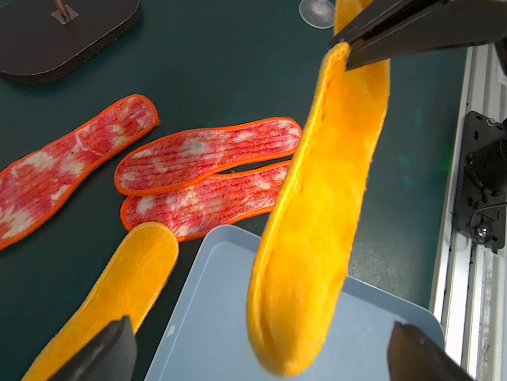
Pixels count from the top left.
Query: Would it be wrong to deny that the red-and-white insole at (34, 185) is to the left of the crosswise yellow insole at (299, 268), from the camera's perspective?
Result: Yes.
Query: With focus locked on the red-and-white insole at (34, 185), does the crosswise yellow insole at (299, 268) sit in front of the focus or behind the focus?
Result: In front of the focus.
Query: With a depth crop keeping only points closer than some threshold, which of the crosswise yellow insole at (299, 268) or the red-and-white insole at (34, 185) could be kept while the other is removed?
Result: The crosswise yellow insole.
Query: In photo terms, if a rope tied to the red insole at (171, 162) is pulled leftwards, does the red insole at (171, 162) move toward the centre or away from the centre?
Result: Away from the centre.
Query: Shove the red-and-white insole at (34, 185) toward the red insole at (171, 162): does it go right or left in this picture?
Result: Right.
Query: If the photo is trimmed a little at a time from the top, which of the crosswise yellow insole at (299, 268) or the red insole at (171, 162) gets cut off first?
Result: The red insole.
